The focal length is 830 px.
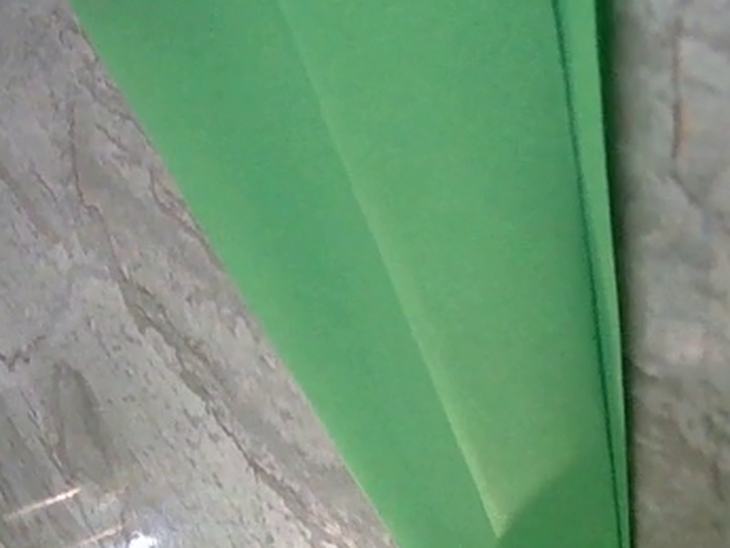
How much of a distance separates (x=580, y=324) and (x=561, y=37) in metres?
0.022

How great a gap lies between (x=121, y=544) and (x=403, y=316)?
0.128m

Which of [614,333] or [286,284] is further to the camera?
[286,284]

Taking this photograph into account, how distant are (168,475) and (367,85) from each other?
98mm

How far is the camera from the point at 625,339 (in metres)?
0.066

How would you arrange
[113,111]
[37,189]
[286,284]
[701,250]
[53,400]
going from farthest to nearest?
[53,400]
[37,189]
[113,111]
[286,284]
[701,250]

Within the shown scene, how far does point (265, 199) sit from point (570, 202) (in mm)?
40

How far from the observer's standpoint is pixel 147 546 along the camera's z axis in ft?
0.547

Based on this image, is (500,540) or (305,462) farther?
(305,462)

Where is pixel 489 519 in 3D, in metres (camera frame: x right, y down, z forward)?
(0.012, 0.024, 0.078)

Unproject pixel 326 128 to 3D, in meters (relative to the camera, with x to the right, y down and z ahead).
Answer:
(-0.004, -0.014, 0.080)

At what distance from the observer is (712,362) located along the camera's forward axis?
0.060 meters

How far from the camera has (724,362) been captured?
5.9cm

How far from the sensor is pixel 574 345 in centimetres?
6.5

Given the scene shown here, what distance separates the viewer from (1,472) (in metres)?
0.252

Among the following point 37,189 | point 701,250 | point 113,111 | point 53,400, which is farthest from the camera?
point 53,400

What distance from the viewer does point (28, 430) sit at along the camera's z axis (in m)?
0.213

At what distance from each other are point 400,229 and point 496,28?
20 mm

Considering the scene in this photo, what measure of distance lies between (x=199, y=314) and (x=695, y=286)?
80mm

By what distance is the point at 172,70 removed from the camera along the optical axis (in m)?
0.101

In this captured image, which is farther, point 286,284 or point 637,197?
point 286,284

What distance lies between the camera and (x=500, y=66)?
0.205 feet

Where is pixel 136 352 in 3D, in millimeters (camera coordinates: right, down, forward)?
(-39, 14, 145)
